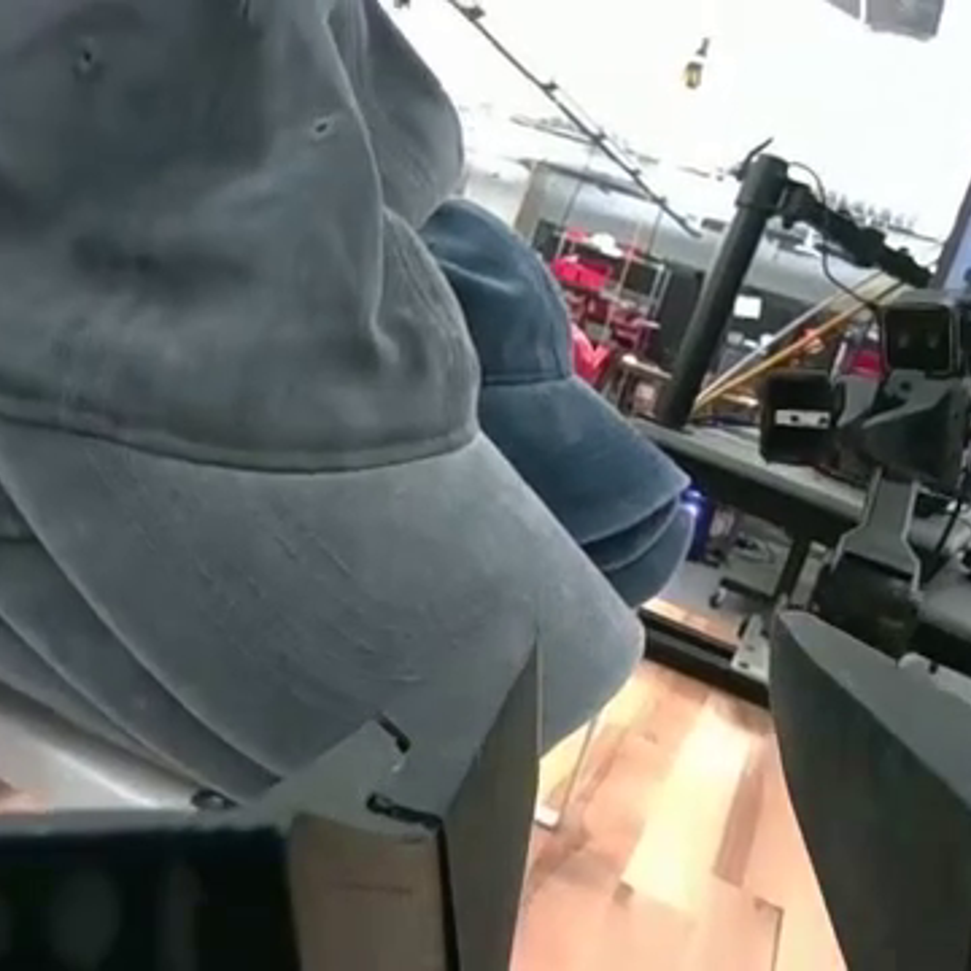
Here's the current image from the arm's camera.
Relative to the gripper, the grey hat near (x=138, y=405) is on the left.
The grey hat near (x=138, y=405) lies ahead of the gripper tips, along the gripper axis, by 84 mm.
